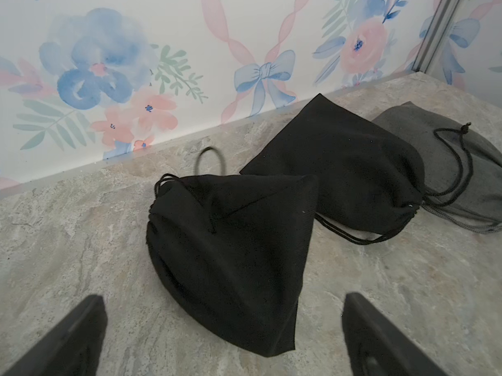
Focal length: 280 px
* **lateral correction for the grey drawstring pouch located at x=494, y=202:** Right.
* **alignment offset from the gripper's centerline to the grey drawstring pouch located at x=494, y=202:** 35.4cm to the right, 13.4cm down.
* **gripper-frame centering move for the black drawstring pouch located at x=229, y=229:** 0.4cm to the right, 10.9cm down.
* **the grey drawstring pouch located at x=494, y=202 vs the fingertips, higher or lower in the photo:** Higher.
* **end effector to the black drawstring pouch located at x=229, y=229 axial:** 15.4cm.
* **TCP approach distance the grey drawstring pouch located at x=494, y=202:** 22.9cm.
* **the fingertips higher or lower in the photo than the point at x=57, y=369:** Higher.
